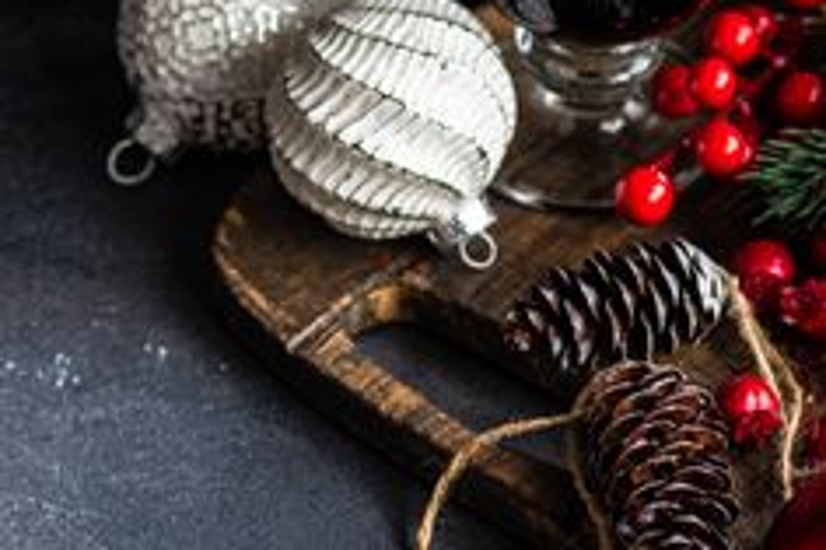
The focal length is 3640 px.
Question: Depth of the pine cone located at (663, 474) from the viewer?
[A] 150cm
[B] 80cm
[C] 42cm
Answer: B

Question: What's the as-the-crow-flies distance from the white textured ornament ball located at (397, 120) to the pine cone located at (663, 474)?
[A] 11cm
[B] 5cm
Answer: A

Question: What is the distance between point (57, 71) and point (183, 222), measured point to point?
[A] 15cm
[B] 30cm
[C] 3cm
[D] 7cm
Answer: D

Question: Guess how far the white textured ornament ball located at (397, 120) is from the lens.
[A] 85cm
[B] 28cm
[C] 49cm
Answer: A

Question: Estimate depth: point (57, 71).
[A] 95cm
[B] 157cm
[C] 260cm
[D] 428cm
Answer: A

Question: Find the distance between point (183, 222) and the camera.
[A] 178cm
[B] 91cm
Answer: B

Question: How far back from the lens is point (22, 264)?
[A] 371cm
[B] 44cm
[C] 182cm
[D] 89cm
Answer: D

